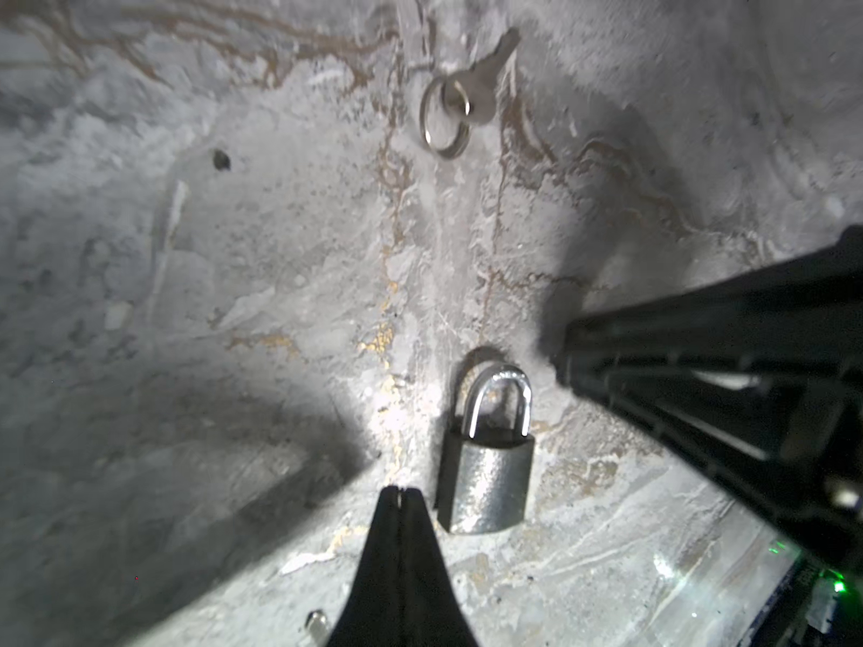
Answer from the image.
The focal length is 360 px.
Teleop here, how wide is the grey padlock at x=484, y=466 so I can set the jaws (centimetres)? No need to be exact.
3 centimetres
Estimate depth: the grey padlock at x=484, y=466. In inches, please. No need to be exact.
5 inches
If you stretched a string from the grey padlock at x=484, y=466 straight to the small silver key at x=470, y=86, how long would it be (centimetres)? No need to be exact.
11 centimetres
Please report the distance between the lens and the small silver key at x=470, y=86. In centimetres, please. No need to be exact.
11 centimetres
